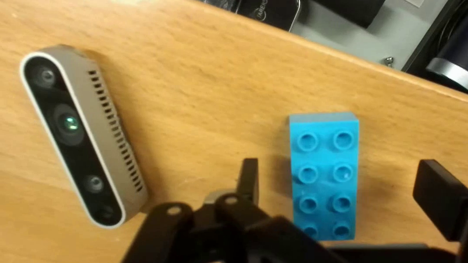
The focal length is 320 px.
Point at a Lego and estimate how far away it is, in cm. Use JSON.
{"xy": [323, 132], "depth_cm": 15.8}
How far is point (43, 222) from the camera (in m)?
0.21
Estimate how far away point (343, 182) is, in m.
0.16
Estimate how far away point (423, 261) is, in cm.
8.9
